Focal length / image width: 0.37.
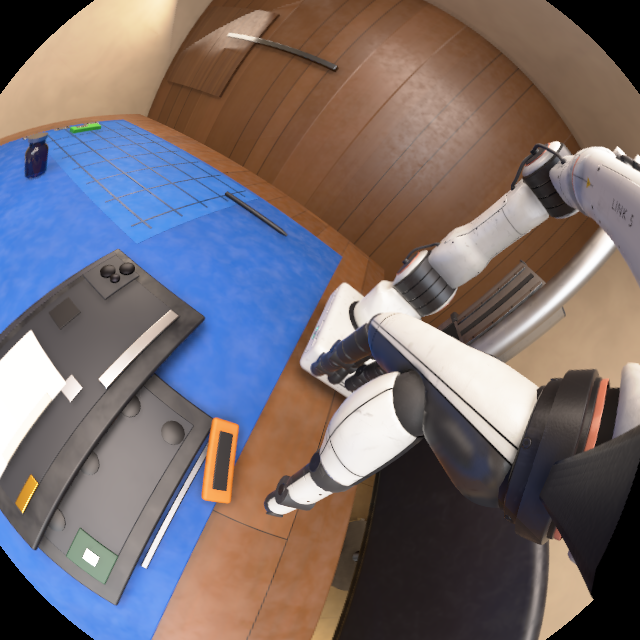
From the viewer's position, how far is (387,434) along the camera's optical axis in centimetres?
9.1

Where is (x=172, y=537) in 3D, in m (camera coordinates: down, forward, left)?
(0.289, 0.172, 0.196)

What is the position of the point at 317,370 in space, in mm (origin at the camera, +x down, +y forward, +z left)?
(57, 260, 3)

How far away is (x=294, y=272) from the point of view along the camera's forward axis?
0.706 metres

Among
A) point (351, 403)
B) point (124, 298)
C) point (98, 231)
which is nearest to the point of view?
point (351, 403)

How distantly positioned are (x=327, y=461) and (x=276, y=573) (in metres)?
0.337

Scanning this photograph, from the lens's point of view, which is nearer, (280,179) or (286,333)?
(286,333)

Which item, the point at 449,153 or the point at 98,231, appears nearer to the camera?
the point at 98,231

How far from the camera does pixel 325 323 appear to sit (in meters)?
0.500

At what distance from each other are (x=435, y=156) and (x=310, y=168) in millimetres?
785

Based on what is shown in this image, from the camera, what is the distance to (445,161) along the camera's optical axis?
3.425 ft

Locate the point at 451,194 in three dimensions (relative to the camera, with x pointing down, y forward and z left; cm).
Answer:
(-77.0, 114.9, -80.6)

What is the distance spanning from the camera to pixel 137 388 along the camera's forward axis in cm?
25.3

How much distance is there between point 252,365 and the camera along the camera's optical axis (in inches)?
17.02

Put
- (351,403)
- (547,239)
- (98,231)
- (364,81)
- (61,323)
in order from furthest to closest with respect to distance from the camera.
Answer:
1. (547,239)
2. (364,81)
3. (98,231)
4. (61,323)
5. (351,403)

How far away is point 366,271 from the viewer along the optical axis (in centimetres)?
107.6

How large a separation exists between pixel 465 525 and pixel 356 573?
0.424 metres

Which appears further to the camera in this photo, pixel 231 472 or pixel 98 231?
pixel 98 231

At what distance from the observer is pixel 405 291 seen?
1.547 ft

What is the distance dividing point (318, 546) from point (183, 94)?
2.570 m

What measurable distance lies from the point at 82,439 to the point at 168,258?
0.415 meters

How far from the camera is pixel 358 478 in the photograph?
103 millimetres

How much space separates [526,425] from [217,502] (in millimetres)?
376
